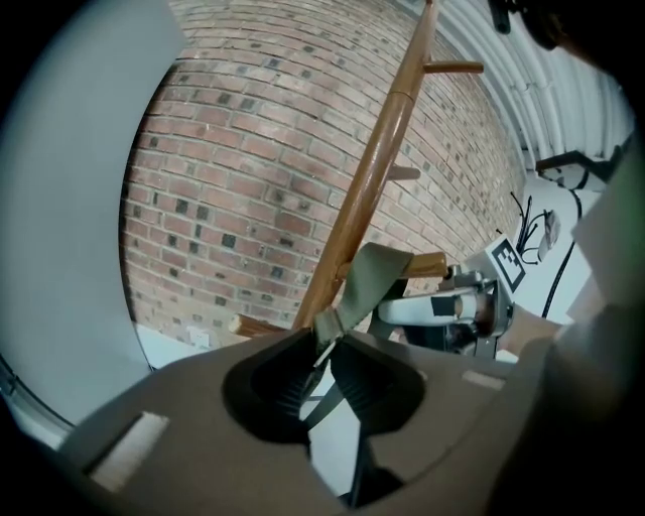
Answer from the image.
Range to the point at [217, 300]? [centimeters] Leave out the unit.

48.1

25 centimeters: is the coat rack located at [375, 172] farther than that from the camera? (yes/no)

no

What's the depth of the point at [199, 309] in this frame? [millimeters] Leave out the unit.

475

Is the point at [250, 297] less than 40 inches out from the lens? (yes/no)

yes

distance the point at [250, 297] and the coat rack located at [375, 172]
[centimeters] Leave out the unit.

53.6

